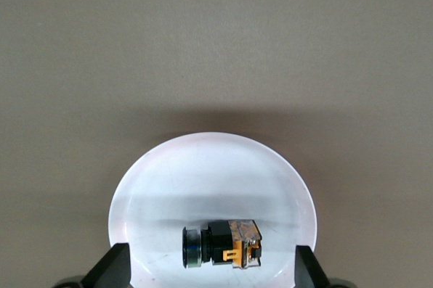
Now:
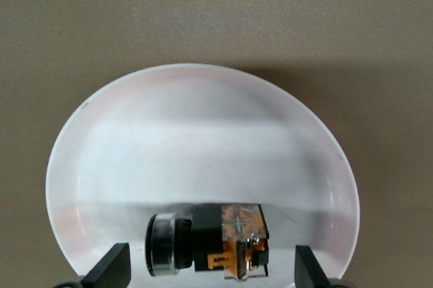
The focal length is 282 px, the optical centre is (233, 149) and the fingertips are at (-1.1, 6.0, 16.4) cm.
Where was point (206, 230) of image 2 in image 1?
[221, 235]
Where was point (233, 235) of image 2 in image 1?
[239, 238]
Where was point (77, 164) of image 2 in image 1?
[129, 193]
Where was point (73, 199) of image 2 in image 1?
[123, 217]
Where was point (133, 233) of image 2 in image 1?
[162, 242]
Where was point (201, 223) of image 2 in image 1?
[218, 231]
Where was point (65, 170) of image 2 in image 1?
[121, 198]
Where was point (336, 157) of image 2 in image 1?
[302, 188]
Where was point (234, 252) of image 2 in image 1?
[240, 248]
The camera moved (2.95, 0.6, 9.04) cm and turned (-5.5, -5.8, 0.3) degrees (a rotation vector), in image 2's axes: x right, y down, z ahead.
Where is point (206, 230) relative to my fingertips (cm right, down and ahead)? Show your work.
Same point in image 1: (221, 235)
Lens distortion: small
Corrected for the turn = (221, 235) rotated by (5.5, 5.8, -0.3) degrees = (250, 206)
Parallax in x = 250 - 206 = 44 px
Pixels from centre = 250 - 233 = 17 px
Depth = (focal length · move right - pixels from centre · move ahead) / parallax = (282 · 2.95 - 17 · 9.04) / 44 = (831.9 - 153.68) / 44 = 678.22 / 44 = 15.4 cm
Right of the camera = (x - centre x) · depth / focal length = (206 - 233) · 15.4 / 282 = -1.5 cm
Down from the camera = (y - centre y) · depth / focal length = (230 - 149) · 15.4 / 282 = 4.4 cm
From the fingertips = (right, down, depth) - fingertips = (-1.5, 4.4, 15.4) - (-1.1, 6.0, 16.4) = (-0.4, -1.6, -1.0) cm
If I closed now, would that point be between the fingertips? maybe
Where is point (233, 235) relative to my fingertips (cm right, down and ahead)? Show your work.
Same point in image 1: (239, 238)
Lens distortion: small
Corrected for the turn = (239, 238) rotated by (5.5, 5.8, -0.3) degrees = (268, 209)
Parallax in x = 268 - 233 = 35 px
Pixels from centre = 268 - 233 = 35 px
Depth = (focal length · move right - pixels from centre · move ahead) / parallax = (282 · 2.95 - 35 · 9.04) / 35 = (831.9 - 316.4) / 35 = 515.5 / 35 = 14.7 cm
Right of the camera = (x - centre x) · depth / focal length = (233 - 233) · 14.7 / 282 = 0.0 cm
Down from the camera = (y - centre y) · depth / focal length = (235 - 149) · 14.7 / 282 = 4.5 cm
From the fingertips = (right, down, depth) - fingertips = (0.0, 4.5, 14.7) - (-1.1, 6.0, 16.4) = (1.1, -1.5, -1.7) cm
If I closed now, would that point be between the fingertips? maybe
